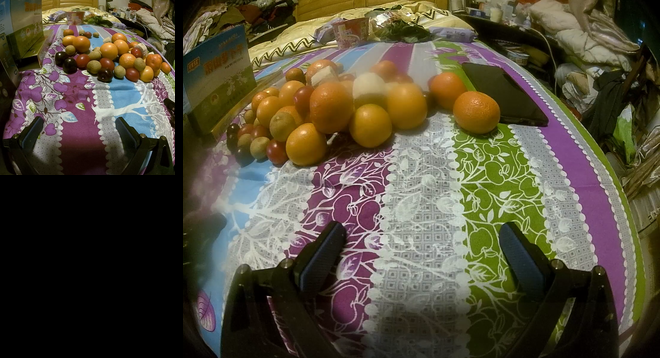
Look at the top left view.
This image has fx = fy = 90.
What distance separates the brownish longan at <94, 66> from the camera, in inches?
5.5 in from the camera.

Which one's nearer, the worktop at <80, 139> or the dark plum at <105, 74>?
The worktop, it seems.

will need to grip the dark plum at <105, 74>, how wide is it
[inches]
About 1.0 in.

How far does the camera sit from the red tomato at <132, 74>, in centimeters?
Looks like 13.9 cm.

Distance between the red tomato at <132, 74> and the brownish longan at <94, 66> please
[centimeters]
~7.6 cm

